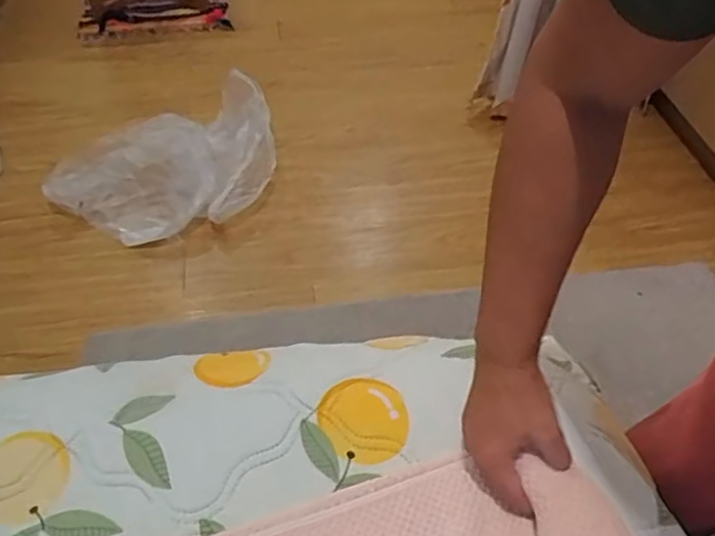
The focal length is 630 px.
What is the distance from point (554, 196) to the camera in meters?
0.44

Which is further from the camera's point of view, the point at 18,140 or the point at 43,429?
the point at 18,140

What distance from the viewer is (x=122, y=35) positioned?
200.2cm

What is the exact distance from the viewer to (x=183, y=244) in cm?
141.5

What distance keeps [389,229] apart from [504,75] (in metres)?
0.52

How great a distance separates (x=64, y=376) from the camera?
0.66m

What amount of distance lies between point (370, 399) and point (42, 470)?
0.31 metres

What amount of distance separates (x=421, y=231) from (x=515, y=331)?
95.5 centimetres

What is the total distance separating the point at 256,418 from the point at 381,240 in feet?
2.79

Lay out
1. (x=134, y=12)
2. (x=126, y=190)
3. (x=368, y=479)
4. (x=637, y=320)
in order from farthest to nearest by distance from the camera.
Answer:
(x=134, y=12)
(x=126, y=190)
(x=637, y=320)
(x=368, y=479)

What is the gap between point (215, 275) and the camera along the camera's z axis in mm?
1356

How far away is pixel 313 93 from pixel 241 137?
0.31m

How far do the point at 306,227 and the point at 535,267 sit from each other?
1.01m

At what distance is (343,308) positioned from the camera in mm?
1294

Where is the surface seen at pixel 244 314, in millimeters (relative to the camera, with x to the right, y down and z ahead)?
(-230, 95, 1288)

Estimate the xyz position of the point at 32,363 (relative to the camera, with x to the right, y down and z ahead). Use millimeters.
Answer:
(-629, 185, 1217)

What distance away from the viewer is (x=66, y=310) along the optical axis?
1.29 metres

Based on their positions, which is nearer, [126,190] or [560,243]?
[560,243]

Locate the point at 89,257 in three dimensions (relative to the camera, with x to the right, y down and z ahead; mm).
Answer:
(-587, -24, 1378)

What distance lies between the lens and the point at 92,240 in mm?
1409

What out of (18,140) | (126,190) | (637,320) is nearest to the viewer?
(637,320)

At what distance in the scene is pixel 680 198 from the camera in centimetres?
147.2

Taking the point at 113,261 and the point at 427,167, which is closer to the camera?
the point at 113,261
